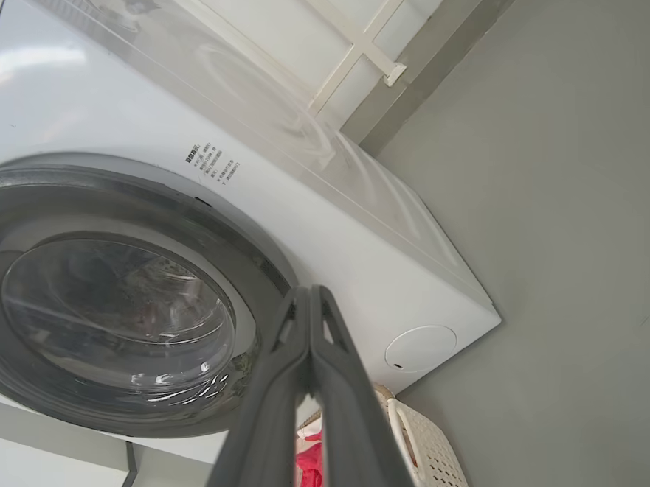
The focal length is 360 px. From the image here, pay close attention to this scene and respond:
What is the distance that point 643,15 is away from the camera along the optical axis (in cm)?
56.8

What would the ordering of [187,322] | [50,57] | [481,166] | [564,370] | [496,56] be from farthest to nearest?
[496,56] → [481,166] → [187,322] → [564,370] → [50,57]

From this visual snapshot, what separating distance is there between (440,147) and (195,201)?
64.9 centimetres

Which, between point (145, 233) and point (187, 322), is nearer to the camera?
point (145, 233)

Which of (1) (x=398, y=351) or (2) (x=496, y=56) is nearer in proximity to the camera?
(1) (x=398, y=351)

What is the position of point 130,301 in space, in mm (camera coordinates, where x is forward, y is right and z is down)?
(458, -254, 78)

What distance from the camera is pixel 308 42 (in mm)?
956

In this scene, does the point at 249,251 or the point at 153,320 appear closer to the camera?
the point at 249,251

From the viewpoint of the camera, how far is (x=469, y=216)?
65.0cm

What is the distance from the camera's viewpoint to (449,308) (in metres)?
0.464

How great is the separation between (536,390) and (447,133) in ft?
1.866

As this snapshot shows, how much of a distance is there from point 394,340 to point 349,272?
0.136m

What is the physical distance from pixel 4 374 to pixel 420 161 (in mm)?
849

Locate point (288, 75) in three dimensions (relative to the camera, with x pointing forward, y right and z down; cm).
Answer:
(99.5, -9.8, -46.8)

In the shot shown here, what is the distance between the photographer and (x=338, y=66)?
0.961 meters

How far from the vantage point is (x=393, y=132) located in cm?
98.5

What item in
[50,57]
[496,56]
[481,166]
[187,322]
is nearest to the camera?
[50,57]

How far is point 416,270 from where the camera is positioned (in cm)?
42.4

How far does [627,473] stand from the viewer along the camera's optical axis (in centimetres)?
34.0

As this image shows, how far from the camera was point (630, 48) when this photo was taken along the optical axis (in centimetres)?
56.0

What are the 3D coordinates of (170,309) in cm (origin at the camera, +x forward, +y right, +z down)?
(47.2, -20.6, 8.9)

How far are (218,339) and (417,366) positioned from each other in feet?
0.939

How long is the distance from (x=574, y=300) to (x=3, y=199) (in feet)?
2.025
